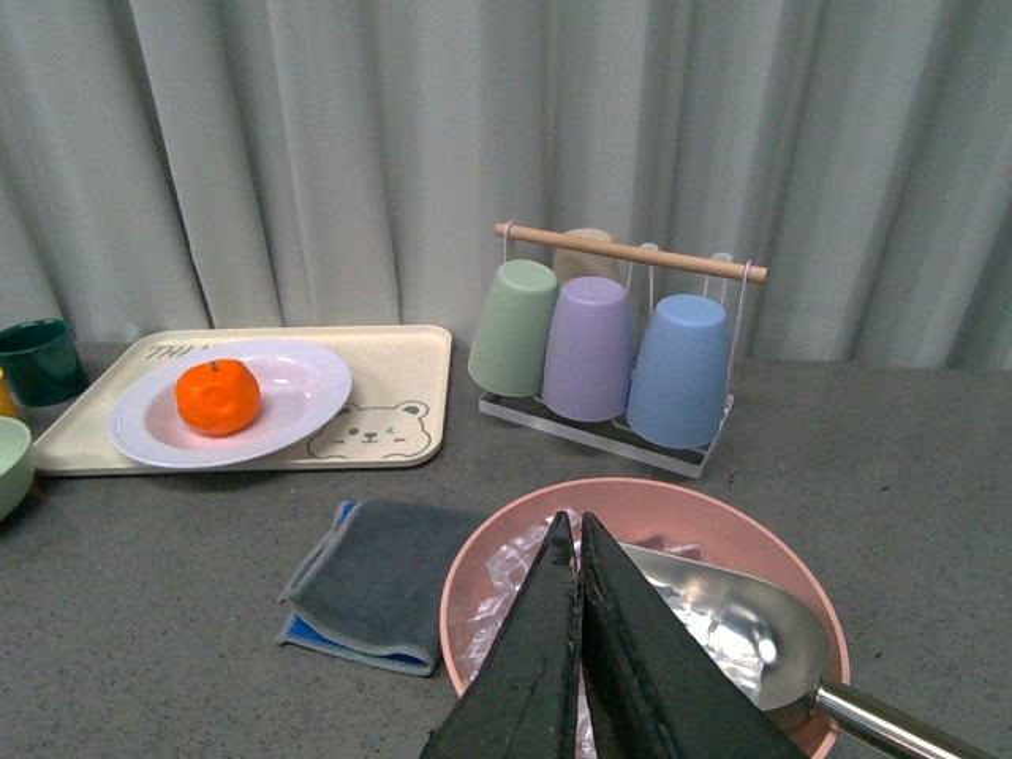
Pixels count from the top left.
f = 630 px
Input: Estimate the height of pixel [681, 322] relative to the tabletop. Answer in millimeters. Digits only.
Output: 160
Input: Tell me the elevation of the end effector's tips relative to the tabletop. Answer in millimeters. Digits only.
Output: 291
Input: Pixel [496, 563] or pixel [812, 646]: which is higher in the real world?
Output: pixel [812, 646]
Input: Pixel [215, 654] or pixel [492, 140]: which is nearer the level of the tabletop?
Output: pixel [215, 654]
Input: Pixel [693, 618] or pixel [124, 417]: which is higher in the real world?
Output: pixel [693, 618]
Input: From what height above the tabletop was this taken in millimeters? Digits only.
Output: 362
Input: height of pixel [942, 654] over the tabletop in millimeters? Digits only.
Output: 0
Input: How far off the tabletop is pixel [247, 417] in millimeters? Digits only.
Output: 23
